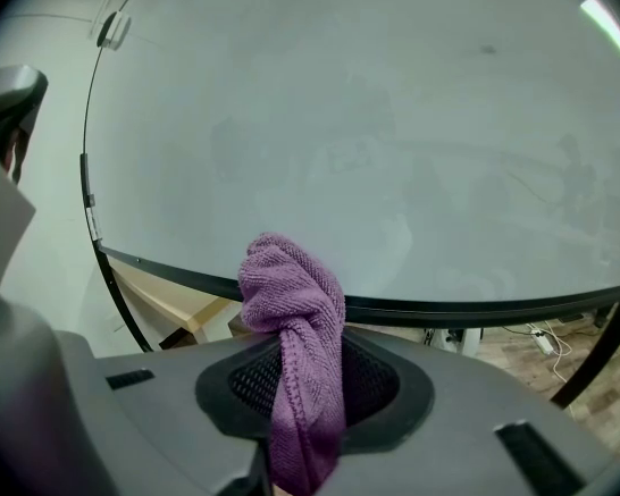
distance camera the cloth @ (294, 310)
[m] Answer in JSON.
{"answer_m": 0.088}
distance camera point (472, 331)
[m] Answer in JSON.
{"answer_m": 0.541}
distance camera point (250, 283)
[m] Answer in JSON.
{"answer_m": 0.094}
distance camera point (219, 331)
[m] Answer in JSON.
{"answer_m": 0.270}
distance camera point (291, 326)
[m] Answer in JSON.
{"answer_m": 0.088}
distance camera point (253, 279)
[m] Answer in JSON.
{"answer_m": 0.093}
